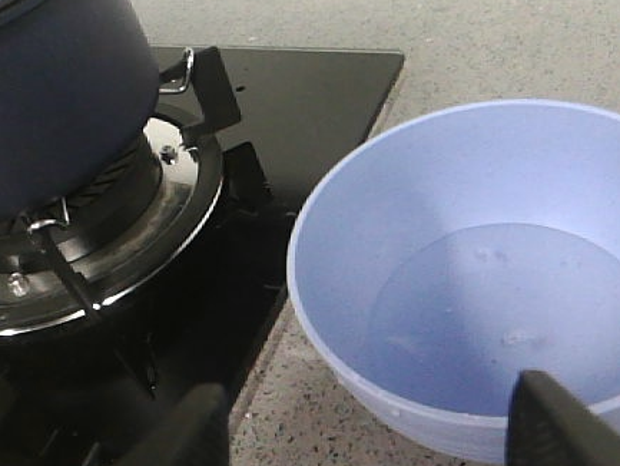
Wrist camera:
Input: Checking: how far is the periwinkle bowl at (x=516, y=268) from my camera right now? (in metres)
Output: 0.293 m, roughly.
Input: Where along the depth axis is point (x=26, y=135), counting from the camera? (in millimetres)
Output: It's 294 mm away.
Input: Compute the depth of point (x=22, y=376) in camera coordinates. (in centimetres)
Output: Point (x=22, y=376) sits about 33.2 cm away.
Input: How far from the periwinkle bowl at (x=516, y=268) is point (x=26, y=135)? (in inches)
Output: About 8.2 in.
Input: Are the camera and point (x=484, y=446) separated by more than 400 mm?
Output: no
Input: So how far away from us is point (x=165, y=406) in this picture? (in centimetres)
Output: 30.2 cm or so.
